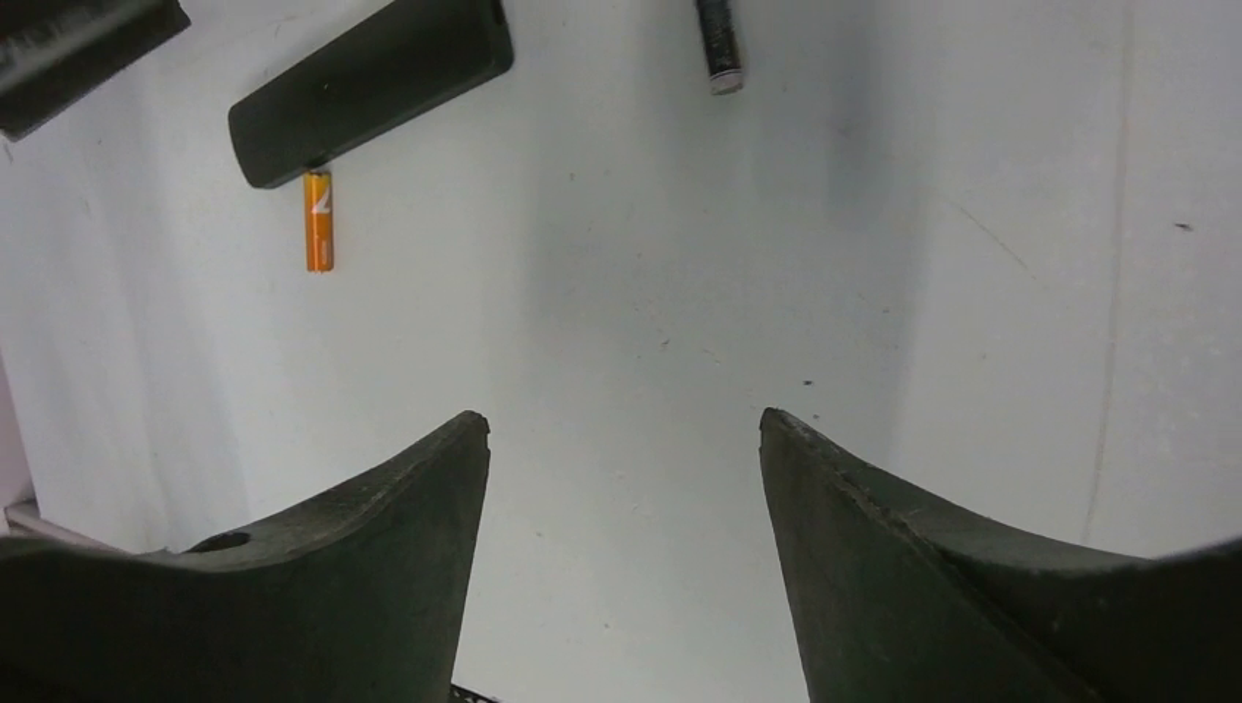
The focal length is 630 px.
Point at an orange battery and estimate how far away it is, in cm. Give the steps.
Position in the image: (317, 182)
Edges: (317, 171), (320, 271)
Size in the image = √((320 - 317)² + (271 - 171)²) = 100 px
Real size ≈ 4.3 cm
Depth = focal length × real size / size in the image = 630 × 4.3 / 100 = 27.1 cm
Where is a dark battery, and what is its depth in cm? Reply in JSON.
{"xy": [722, 40], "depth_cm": 18.1}
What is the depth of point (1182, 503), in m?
0.159
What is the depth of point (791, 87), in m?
0.182
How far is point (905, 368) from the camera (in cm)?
18.3
